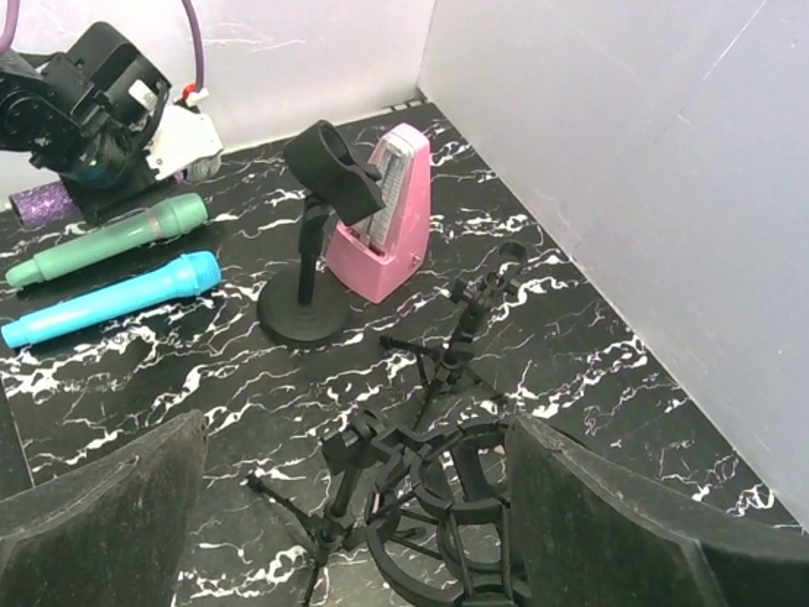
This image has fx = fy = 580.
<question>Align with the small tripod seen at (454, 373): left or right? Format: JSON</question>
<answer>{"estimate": "right"}</answer>
